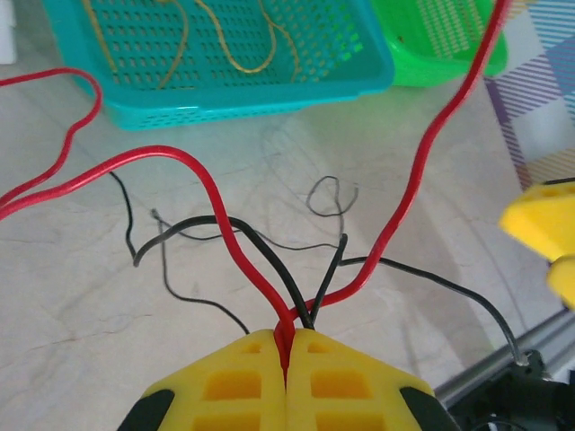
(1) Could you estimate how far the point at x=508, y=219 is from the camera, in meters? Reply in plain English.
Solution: Measured from the camera, the point at x=508, y=219 is 0.200 meters away.
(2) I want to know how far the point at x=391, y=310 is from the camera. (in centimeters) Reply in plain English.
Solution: The estimated depth of the point at x=391, y=310 from the camera is 38.2 centimeters.
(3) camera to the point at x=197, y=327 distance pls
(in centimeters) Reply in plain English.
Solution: Measured from the camera, the point at x=197, y=327 is 27.6 centimeters away.
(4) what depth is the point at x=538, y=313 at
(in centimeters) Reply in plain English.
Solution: The camera is separated from the point at x=538, y=313 by 52.9 centimeters.
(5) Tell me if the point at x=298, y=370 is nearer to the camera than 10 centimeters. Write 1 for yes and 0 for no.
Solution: 1
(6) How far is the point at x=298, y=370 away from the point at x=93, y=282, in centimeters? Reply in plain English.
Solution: The estimated distance from the point at x=93, y=282 to the point at x=298, y=370 is 22.6 centimeters.
